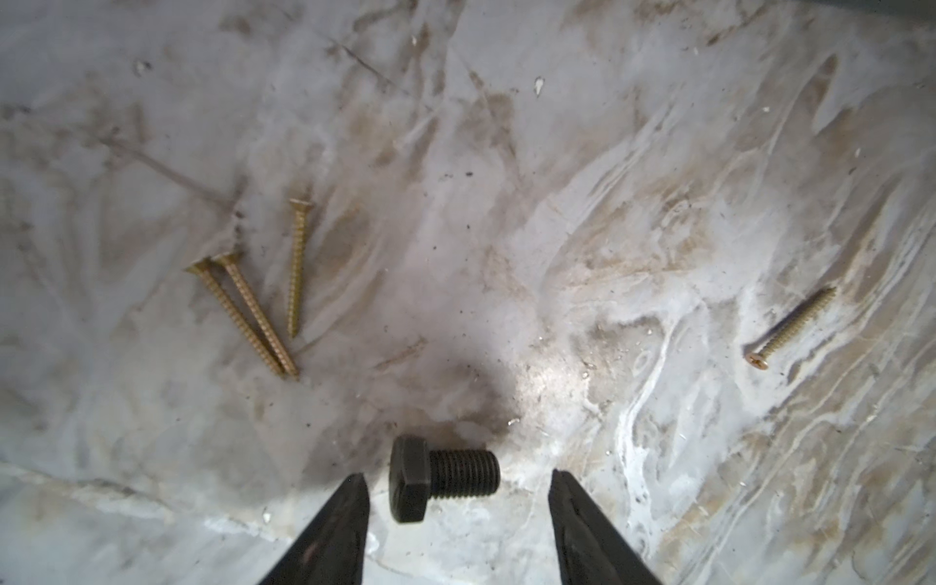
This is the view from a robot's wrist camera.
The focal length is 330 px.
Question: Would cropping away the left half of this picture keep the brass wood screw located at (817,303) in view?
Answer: Yes.

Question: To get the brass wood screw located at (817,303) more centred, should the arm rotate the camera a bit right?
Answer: Yes.

